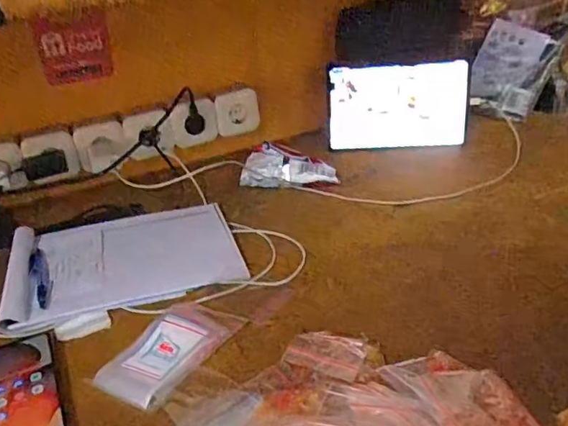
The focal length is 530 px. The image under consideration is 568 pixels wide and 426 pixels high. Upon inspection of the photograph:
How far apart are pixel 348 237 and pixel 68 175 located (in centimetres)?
46.9

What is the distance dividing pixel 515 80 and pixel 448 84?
181mm

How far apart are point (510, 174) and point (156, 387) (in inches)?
26.18

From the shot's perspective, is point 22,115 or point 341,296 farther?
point 22,115

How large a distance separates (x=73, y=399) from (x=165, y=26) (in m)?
0.653

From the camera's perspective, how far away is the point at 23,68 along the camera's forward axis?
1039 millimetres

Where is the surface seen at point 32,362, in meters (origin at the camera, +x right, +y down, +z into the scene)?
(-0.267, 0.158, 0.553)

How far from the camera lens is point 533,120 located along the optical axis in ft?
3.598

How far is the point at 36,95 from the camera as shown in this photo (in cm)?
108.4

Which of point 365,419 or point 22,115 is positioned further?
point 22,115

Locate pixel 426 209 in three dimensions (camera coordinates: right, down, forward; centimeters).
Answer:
(21.5, -0.5, 82.0)

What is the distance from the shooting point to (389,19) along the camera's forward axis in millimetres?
1051

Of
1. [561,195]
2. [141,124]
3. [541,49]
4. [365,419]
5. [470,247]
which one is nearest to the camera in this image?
[365,419]

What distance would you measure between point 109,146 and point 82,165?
56mm

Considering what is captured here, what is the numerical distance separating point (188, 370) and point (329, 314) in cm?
17.7

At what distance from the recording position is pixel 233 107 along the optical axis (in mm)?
978

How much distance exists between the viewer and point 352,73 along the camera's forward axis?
3.220 ft

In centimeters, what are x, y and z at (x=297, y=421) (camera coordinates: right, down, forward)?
(1.2, 18.0, 46.2)

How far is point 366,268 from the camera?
0.701m

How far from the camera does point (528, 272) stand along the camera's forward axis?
67.0 centimetres

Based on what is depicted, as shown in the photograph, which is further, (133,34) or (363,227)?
(133,34)

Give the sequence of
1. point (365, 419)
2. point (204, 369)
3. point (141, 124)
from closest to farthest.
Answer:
point (365, 419)
point (204, 369)
point (141, 124)

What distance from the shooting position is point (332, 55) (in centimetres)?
105.3
